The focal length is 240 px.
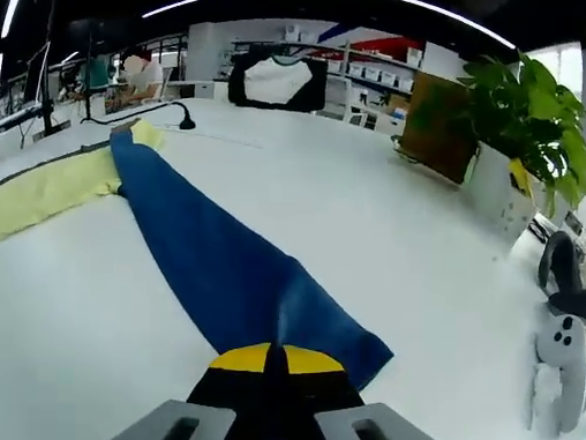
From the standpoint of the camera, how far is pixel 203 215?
20.0cm

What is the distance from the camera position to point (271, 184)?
0.290 meters

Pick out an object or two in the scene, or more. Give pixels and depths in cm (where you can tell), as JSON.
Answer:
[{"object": "white table", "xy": [60, 317]}, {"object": "garment", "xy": [37, 191]}, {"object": "blue sleeve", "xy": [222, 267], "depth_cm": 15.9}, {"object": "potted plant", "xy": [521, 133]}]

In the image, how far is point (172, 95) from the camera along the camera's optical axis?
3621mm

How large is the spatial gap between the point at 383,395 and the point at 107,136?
63.4 cm

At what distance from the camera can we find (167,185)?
23.2cm

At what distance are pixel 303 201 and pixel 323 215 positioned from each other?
3.0 cm

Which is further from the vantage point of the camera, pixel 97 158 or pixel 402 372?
pixel 97 158

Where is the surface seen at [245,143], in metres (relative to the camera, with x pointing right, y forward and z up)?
(-0.084, 0.418, 0.138)

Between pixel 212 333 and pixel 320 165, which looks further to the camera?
pixel 320 165

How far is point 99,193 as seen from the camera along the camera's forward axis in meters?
0.204

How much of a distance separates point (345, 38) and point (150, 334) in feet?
18.393

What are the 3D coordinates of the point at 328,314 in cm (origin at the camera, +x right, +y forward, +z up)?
(2.2, 13.9, -5.7)

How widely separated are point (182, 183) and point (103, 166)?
0.150 m

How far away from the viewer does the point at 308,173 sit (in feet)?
1.111

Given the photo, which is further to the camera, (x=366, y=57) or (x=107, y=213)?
(x=366, y=57)

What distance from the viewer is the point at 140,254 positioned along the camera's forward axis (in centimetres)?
15.6

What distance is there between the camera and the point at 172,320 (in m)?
0.119
